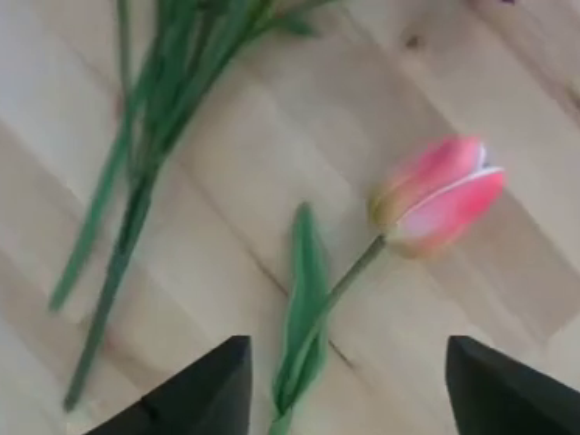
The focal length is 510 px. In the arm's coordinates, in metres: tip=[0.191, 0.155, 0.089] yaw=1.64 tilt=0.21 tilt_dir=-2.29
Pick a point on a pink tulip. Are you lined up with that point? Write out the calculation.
Pink tulip: at (442, 190)
Spot straight below the gripper: (376, 269)
Offset right in the image ~ 0.021 m
Offset up in the image ~ 0.035 m
Image right, in the arm's axes = (cos(yaw), sin(yaw)) = (cos(1.64), sin(1.64)) = (-0.069, 0.998)
Image up, in the arm's axes = (-sin(yaw), cos(yaw)) = (-0.998, -0.069)
Move = offset right * image right + offset up * image up = 0.021 * (-0.069, 0.998) + 0.035 * (-0.998, -0.069) = (-0.036, 0.019) m
New position = tip + move = (0.191, 0.155) + (-0.036, 0.019) = (0.155, 0.174) m
Length of the move = sqrt((-0.036)**2 + 0.019**2) = 0.041 m
Lined up (within 0.02 m)? 0.041 >= 0.02, so no
